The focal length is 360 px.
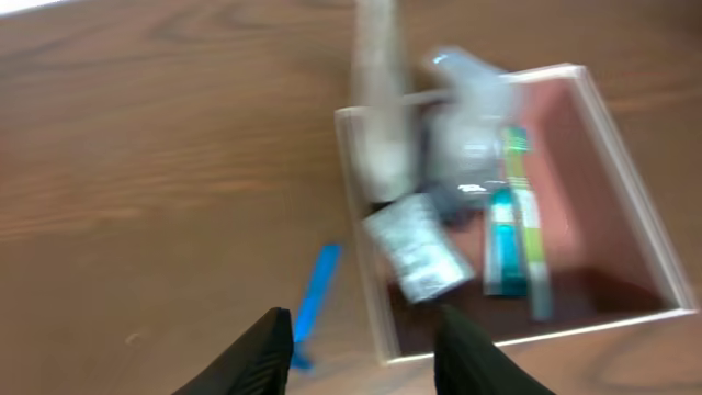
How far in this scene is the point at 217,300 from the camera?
342mm

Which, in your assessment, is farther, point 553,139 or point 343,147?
point 343,147

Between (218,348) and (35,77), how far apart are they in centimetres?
44.1

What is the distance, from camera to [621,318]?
9.19 inches

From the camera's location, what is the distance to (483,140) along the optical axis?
0.708 feet

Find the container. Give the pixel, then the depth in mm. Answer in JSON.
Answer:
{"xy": [598, 209], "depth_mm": 281}

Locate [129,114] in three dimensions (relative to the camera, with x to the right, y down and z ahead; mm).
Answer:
(-271, -102, 428)

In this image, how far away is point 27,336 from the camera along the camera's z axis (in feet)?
1.157

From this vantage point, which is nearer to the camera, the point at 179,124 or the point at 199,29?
the point at 179,124

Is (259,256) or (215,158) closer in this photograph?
(259,256)

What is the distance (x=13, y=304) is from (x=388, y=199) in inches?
15.82

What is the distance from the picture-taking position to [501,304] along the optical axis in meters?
0.310

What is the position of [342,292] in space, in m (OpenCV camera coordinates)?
(-0.010, 0.087, 0.331)

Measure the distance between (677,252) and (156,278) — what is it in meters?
0.487

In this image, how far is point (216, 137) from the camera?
40.3 cm

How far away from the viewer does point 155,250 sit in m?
0.367

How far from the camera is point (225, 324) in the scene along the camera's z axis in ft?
1.096

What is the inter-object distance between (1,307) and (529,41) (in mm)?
633
